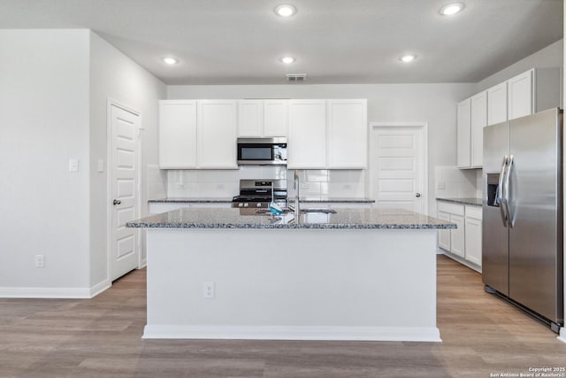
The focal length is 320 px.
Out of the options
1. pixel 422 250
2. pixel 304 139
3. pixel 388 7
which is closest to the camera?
pixel 422 250

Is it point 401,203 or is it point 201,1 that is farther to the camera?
point 401,203

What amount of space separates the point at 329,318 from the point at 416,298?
0.62 metres

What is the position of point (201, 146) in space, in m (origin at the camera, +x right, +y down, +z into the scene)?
(-1.16, -0.60, 4.57)

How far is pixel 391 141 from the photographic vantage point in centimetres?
488

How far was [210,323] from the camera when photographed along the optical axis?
229 cm

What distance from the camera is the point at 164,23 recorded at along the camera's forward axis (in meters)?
2.96

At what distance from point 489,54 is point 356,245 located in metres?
2.99

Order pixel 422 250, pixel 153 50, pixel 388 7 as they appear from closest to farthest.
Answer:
pixel 422 250
pixel 388 7
pixel 153 50

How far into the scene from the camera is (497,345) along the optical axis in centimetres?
220

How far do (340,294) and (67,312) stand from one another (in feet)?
7.61

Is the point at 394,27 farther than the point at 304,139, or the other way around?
the point at 304,139

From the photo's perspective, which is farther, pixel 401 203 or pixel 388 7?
pixel 401 203

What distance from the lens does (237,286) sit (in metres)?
2.28

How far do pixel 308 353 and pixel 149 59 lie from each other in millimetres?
3615

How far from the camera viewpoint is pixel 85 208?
3.11 meters

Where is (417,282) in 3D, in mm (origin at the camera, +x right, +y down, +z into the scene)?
(937, 651, 2244)

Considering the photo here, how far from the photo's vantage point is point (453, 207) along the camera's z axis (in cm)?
427

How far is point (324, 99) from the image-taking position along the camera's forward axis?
14.8 ft

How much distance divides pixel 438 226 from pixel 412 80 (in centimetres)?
322

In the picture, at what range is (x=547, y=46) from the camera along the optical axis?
3455mm

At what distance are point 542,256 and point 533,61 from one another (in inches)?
95.5

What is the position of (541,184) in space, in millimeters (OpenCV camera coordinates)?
(1992, -34, 2488)
